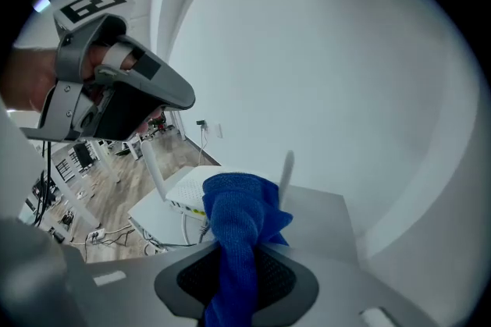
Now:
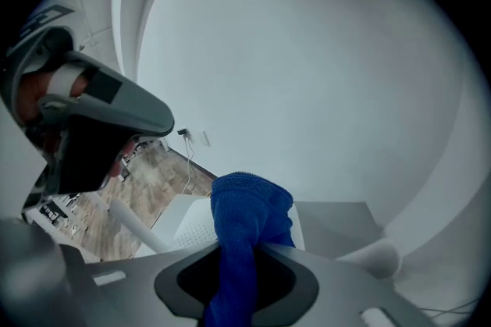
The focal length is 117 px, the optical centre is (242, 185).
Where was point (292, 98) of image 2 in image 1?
[290, 101]
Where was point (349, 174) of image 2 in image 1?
[333, 169]
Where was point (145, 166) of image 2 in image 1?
[160, 150]
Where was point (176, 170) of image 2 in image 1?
[188, 158]
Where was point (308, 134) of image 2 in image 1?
[300, 131]
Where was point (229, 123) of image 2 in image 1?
[241, 118]
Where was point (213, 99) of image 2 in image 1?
[230, 96]
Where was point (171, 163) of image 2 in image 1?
[185, 151]
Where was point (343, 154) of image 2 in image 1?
[328, 150]
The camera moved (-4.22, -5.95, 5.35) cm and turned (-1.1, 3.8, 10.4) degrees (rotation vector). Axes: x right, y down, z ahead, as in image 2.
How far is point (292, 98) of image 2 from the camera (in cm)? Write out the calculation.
Match in image 1: (290, 101)
Lens distortion: too large to triangulate
Depth by eye ≈ 21.2 cm
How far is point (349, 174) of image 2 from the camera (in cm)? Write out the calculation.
Match in image 1: (333, 169)
Lens distortion: too large to triangulate
Depth by eye ≈ 21.6 cm
